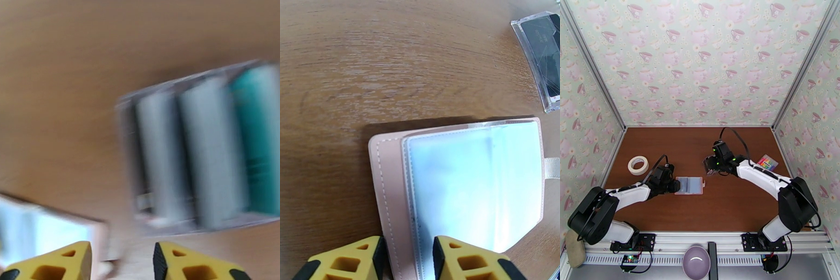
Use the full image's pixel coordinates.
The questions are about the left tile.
### What horizontal-and-vertical displacement aligns the gripper with the cards near (x=216, y=151) (mm)? Answer in a sentence.
Lining up the fingers on the cards near (x=216, y=151) means moving them 46 mm to the right and 17 mm up.

### How far does the arm still need to advance before the fingertips are even with the cards near (x=216, y=151) (mm)? Answer in a sentence.
For the fingertips to be even with the cards near (x=216, y=151), the arm must advance 47 mm.

